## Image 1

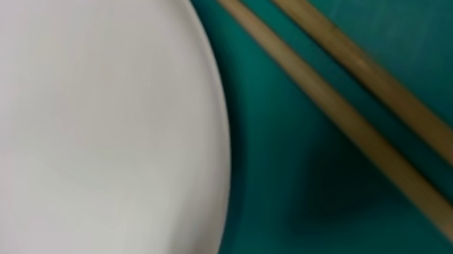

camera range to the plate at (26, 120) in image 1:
17.1 centimetres
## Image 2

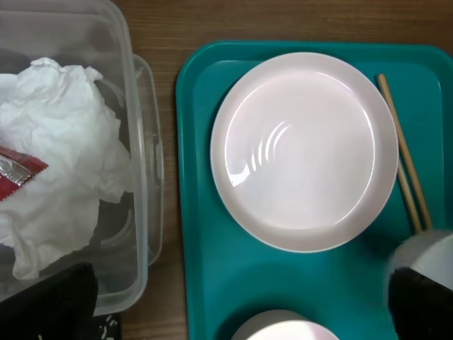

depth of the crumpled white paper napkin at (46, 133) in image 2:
24.4 centimetres
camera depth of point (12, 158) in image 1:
17.4 centimetres
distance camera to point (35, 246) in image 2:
23.7 centimetres
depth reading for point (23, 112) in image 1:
17.1 centimetres
